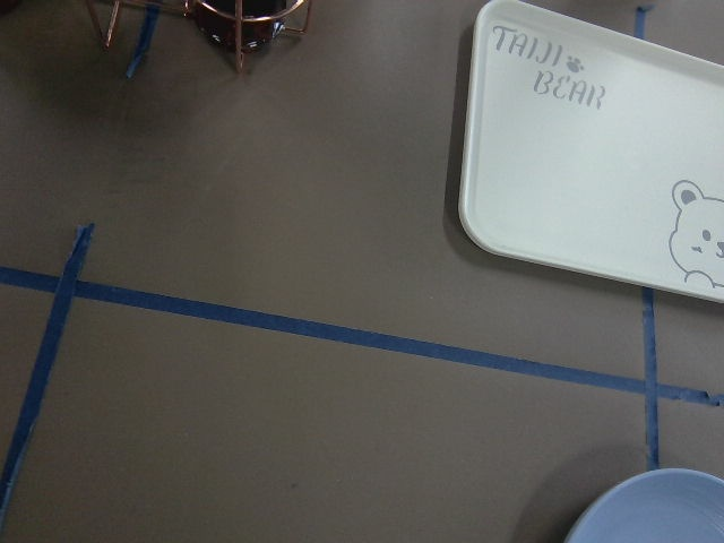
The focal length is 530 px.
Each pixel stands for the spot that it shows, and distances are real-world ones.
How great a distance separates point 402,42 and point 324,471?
1.037ft

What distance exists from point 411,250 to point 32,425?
25.0cm

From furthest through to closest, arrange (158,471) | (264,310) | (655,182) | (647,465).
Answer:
1. (655,182)
2. (647,465)
3. (264,310)
4. (158,471)

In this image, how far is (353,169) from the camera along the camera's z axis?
0.371m

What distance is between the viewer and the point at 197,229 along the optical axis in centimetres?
33.6

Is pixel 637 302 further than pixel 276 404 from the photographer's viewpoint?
Yes

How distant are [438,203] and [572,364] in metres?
0.149

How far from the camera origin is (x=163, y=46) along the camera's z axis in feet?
1.189

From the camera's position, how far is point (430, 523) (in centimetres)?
32.3

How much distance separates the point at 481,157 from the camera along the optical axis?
0.395 m

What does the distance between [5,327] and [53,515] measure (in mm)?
107

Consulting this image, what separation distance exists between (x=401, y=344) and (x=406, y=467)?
0.252 ft

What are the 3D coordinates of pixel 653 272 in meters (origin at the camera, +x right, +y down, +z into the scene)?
(0.223, -0.002, 0.402)

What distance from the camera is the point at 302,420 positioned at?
32.1 cm

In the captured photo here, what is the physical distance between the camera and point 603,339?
1.252 feet

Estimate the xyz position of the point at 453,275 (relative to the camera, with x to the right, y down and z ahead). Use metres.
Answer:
(0.063, 0.001, 0.368)

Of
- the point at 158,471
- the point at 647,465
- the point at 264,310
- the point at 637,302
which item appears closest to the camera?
the point at 158,471

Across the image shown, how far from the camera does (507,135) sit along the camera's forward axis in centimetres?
40.5

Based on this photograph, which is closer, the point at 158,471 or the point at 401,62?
the point at 158,471

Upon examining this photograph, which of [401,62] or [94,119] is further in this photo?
[401,62]

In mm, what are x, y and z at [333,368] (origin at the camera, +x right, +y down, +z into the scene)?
(-19, 59, 333)

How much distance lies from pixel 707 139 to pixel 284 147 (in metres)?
0.362

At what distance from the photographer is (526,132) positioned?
41.0 centimetres
